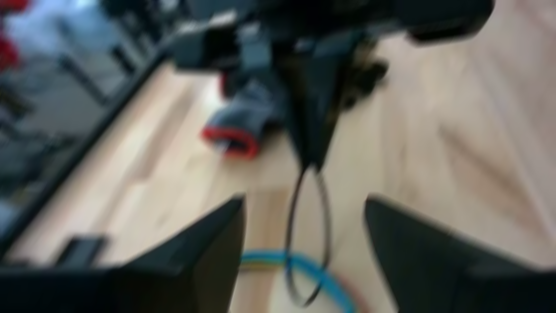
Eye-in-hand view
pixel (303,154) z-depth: 7.8 inches
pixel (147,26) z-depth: 60.0 inches
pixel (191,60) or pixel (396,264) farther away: pixel (191,60)
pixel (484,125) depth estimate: 10.4 inches
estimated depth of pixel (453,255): 2.4 inches
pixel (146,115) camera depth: 18.6 inches
